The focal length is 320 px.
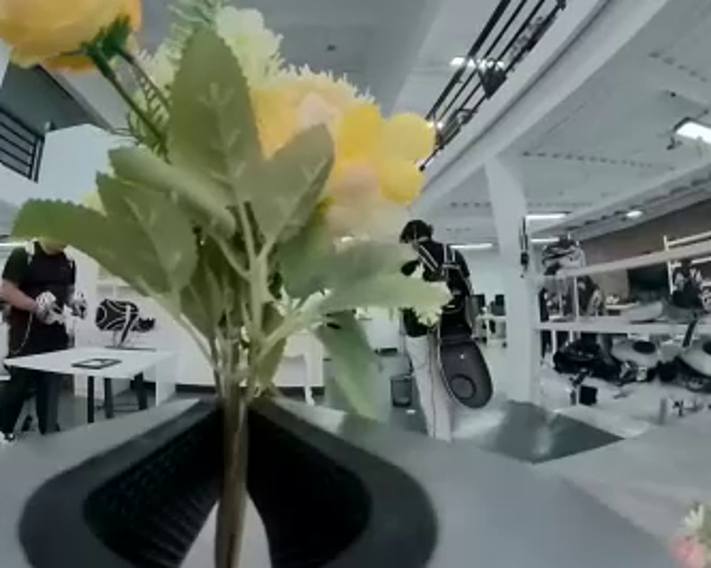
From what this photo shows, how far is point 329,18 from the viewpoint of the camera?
179.76 inches

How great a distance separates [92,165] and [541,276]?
513.9cm

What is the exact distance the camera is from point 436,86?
6202 mm

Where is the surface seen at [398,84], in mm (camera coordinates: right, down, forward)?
(999, -3648, 5595)

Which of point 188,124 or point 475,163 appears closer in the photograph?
point 188,124

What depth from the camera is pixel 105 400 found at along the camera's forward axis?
1.154 m

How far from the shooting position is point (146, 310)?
9.853 ft

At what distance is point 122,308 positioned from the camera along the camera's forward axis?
8.890 feet

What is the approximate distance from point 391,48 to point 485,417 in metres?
5.695

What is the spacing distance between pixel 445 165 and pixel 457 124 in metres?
0.741

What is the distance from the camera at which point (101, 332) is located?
8.644ft

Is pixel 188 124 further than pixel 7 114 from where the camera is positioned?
No

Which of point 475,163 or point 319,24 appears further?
point 319,24

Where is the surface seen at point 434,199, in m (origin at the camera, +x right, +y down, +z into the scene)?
(1.113, -1.121, 4.518)

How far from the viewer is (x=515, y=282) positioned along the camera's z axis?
3081 millimetres

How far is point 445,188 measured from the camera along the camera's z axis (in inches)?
165.25

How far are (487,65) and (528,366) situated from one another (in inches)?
120.14

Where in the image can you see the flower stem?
(225, 534)
